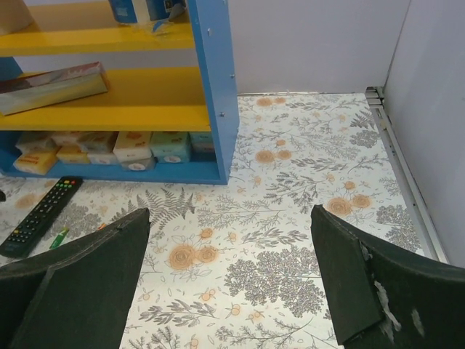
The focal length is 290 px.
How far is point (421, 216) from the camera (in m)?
0.471
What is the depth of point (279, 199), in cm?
51.7
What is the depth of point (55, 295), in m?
0.071
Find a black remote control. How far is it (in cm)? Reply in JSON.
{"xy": [18, 245], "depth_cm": 47.1}
